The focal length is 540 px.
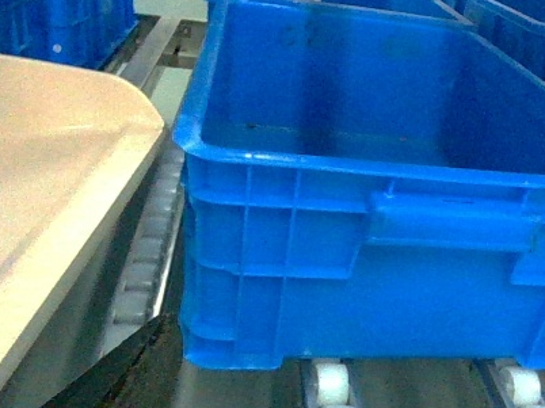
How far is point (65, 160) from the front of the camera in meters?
0.308

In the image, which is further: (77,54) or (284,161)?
(77,54)

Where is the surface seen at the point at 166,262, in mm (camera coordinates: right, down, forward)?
(-96, 53, 513)

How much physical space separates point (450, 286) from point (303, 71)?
0.429m

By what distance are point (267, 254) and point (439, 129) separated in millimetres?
488

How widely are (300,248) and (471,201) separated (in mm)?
107

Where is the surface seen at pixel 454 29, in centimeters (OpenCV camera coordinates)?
(23.7, -22.9, 68.2)

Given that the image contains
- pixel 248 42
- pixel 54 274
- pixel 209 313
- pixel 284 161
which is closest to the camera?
pixel 54 274

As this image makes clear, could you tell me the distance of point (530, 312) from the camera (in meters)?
0.373

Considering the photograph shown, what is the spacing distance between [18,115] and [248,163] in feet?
0.437

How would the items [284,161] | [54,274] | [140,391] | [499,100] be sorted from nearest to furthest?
[140,391], [54,274], [284,161], [499,100]

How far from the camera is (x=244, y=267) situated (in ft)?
1.110

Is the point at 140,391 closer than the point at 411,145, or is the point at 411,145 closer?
the point at 140,391

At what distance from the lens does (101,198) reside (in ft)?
0.869

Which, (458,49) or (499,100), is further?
(458,49)

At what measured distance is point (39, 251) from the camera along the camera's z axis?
239mm

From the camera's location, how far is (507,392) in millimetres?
394

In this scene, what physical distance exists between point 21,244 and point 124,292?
0.225m

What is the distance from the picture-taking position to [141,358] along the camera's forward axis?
0.285 feet

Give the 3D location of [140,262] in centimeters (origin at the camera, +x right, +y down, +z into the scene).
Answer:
(-11.6, 5.2, 50.1)

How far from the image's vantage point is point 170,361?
9.9 cm

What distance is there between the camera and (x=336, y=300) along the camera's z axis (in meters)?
0.358

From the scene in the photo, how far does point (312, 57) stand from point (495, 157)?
0.268m
